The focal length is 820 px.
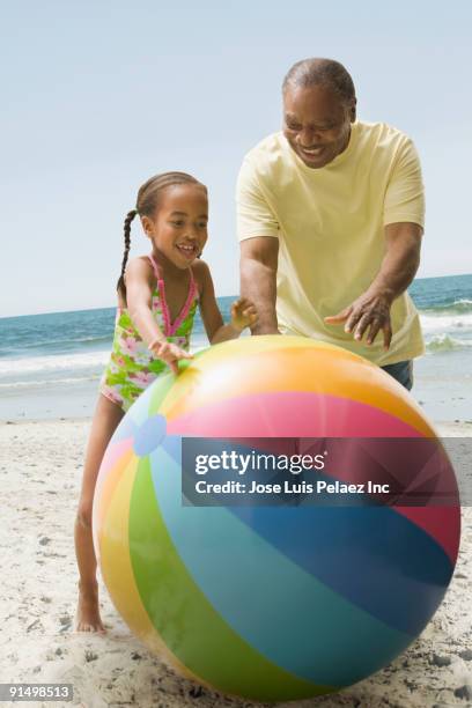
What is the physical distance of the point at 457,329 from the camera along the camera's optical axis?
22.5 meters

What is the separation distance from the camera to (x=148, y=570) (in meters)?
2.59

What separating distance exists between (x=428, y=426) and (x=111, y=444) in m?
1.12

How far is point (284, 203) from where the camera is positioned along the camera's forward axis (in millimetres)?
4051

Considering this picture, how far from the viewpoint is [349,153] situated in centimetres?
396

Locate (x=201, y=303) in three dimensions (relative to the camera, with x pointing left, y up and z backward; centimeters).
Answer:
(16, 23, -378)

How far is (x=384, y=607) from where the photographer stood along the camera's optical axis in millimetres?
2539

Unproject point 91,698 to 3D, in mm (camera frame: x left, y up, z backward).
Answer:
(543, -1298, -3080)

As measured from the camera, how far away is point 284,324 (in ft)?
14.2

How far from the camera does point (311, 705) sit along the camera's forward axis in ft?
9.67

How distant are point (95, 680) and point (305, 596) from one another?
123cm

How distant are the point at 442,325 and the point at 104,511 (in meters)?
22.2

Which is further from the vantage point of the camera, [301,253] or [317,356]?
[301,253]

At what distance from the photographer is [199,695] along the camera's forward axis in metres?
3.03

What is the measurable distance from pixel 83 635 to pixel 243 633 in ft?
4.70

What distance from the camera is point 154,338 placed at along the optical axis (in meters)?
3.15

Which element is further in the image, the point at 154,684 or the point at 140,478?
the point at 154,684

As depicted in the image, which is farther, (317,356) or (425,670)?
(425,670)

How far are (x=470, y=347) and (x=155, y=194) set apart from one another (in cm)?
1490

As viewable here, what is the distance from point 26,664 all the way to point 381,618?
64.5 inches

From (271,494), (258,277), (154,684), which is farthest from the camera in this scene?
(258,277)

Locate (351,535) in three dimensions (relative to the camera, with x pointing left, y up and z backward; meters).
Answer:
(-0.35, -0.54, -2.45)

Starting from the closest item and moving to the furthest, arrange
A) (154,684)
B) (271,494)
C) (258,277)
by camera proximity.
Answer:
1. (271,494)
2. (154,684)
3. (258,277)
